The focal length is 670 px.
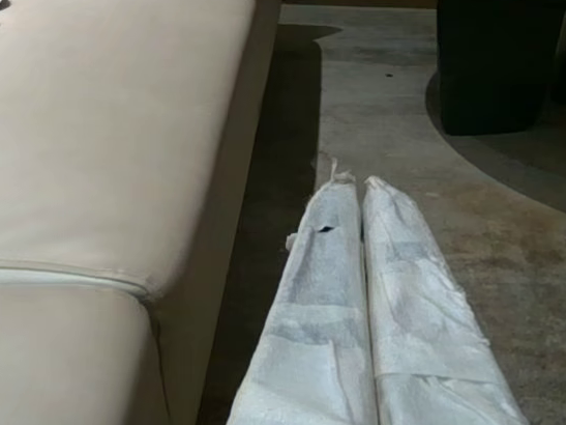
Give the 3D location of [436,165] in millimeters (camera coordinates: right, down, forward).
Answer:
(336, -102, 1483)

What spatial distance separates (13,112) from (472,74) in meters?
1.058

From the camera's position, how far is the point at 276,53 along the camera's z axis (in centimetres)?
200.8

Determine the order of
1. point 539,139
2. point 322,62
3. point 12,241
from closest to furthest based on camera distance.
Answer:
point 12,241
point 539,139
point 322,62

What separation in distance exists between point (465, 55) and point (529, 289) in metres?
0.564

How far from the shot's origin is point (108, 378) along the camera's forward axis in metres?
0.426

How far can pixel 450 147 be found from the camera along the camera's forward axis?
154.5 cm

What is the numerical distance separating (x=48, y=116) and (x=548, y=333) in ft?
2.657

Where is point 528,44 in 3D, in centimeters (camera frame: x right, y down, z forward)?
(52.6, -36.0, 144.9)

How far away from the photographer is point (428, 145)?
155.4 cm

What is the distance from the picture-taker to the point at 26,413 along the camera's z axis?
1.290ft

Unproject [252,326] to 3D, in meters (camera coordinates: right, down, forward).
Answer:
(-0.048, 0.179, 1.052)

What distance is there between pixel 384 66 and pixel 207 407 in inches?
50.14

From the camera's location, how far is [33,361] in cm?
42.8

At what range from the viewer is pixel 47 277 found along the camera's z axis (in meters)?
0.510

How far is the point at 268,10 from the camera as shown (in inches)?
52.89

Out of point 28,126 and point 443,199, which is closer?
point 28,126

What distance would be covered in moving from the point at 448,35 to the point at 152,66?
84.1 cm

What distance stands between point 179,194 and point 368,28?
1.720 meters

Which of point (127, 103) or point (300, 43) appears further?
point (300, 43)

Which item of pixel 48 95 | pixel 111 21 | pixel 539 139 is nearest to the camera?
pixel 48 95

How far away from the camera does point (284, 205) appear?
1346 millimetres

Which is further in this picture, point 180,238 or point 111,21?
point 111,21
